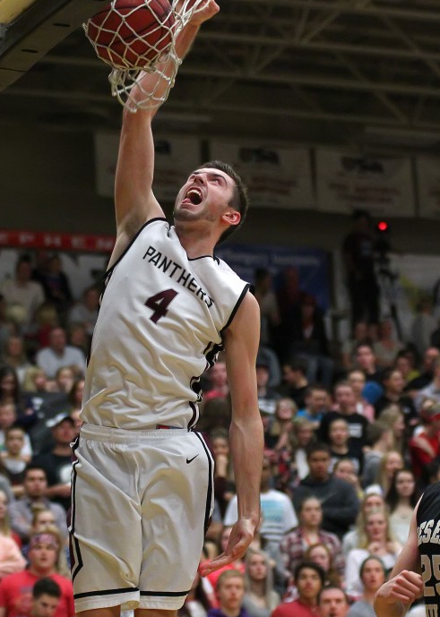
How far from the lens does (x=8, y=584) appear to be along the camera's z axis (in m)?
9.83

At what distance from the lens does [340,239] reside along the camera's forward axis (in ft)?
70.7

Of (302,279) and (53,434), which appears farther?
(302,279)

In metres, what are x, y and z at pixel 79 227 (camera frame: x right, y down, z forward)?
(-2.03, -1.18, 20.38)

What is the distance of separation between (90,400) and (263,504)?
21.9 ft

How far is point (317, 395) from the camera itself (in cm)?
1446

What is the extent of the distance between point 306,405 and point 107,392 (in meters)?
10.2

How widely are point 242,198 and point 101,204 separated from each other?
15.1m

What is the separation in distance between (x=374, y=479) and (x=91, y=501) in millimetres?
8194

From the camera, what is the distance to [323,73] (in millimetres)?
20693

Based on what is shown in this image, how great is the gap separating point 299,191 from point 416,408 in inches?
247

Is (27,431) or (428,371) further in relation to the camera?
(428,371)

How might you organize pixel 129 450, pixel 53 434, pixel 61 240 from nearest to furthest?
pixel 129 450 < pixel 53 434 < pixel 61 240

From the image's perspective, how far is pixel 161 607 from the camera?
498cm

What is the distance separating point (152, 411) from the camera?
202 inches

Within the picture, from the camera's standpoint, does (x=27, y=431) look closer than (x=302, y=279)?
Yes

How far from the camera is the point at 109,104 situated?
19700 mm

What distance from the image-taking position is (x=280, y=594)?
11.0m

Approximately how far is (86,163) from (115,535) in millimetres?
16130

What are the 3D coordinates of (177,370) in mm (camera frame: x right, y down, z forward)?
(-156, 229, 5209)

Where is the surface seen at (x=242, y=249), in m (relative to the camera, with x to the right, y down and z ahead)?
(0.32, -0.84, 19.99)

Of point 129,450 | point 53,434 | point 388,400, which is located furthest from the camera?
point 388,400

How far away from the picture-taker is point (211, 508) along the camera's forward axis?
5214 mm
